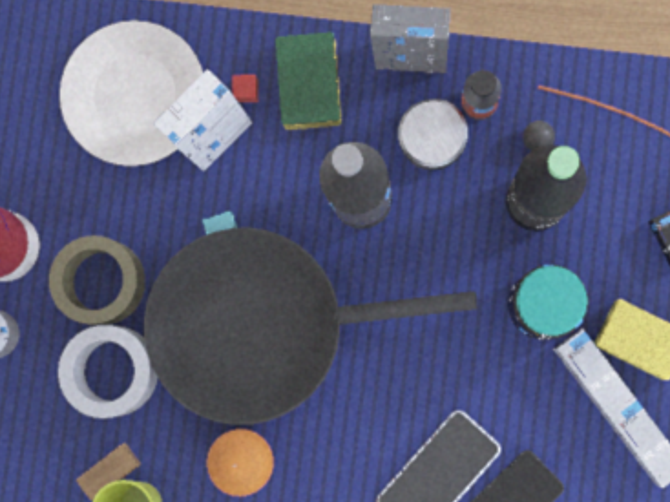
Estimate depth: the phone located at (439,475). Reply in plain English.
The phone located at (439,475) sits about 1.47 metres away.

So is the can located at (433,134) further from the camera than 1 metre, would you say?
Yes.

Which one is more in the foreground, point (156,360) or the bottle located at (356,185)? Reply in plain English.
The bottle located at (356,185), it seems.

